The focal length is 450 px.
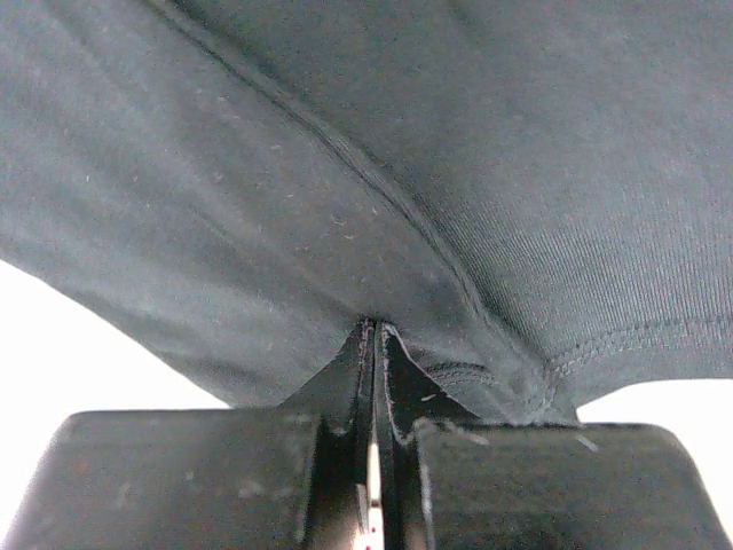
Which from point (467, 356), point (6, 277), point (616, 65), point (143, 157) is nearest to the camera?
point (616, 65)

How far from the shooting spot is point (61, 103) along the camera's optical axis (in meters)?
0.113

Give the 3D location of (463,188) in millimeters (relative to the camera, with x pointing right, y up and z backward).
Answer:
(23, 22, -115)

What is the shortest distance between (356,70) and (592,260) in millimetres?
79

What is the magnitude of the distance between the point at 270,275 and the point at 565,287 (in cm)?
8.6

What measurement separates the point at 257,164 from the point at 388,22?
0.046m

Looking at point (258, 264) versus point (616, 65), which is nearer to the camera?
point (616, 65)

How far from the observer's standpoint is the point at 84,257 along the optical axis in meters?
0.148

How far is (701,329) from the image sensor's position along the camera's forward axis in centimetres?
12.3

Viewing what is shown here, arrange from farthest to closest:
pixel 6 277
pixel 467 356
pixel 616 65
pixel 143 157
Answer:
1. pixel 6 277
2. pixel 467 356
3. pixel 143 157
4. pixel 616 65

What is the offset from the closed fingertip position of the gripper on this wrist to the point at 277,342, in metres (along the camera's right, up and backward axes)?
(-0.035, -0.004, -0.010)

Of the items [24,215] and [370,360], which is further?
[24,215]

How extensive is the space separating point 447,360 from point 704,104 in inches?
3.71

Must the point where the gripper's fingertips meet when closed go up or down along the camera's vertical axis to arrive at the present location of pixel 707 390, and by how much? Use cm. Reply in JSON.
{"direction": "down", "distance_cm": 1.9}

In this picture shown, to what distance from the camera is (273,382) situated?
6.76 inches

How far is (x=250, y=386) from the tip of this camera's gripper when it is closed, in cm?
6.1

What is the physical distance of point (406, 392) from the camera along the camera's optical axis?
88 millimetres

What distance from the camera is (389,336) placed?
0.129 metres

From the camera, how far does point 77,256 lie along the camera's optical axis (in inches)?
5.82

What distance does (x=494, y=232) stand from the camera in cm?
11.9

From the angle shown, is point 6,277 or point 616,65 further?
point 6,277

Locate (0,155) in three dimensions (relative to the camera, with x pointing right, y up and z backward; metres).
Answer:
(-0.104, 0.034, -0.124)

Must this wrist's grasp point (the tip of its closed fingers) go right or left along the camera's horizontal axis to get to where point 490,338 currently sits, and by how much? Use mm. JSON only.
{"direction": "right", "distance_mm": 35}

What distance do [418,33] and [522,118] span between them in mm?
31

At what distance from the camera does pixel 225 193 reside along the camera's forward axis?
11.9 cm

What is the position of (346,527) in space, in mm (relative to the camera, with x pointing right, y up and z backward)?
(-4, -38, -66)

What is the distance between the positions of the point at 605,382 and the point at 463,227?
0.071 m
